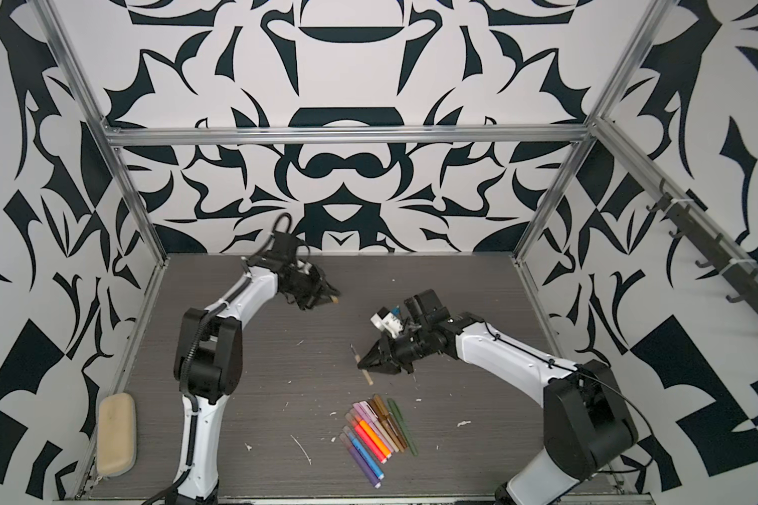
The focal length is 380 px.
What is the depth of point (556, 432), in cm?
48.2
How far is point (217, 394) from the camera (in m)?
0.588
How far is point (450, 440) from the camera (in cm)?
86.2
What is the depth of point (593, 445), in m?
0.462
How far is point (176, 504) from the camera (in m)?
0.656
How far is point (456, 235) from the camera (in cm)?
122.5
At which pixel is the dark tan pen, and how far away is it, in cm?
(380, 403), 90.5 cm
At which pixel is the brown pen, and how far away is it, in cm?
(370, 402), 90.9 cm
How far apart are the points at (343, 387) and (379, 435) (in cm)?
14.4
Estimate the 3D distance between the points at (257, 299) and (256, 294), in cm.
1.0
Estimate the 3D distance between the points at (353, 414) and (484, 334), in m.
0.399
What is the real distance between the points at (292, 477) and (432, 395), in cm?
38.3
